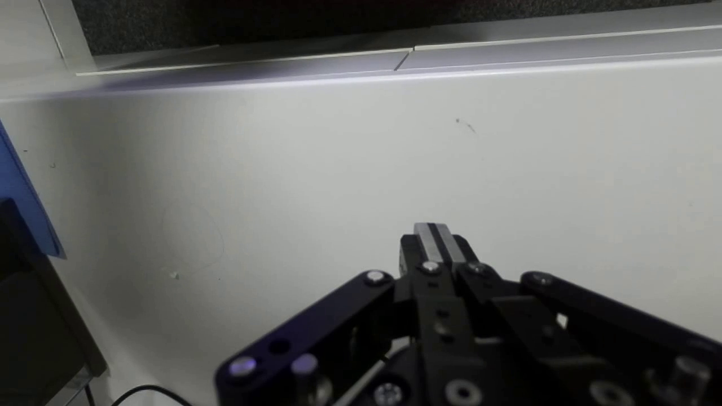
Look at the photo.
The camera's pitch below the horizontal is 60 deg.
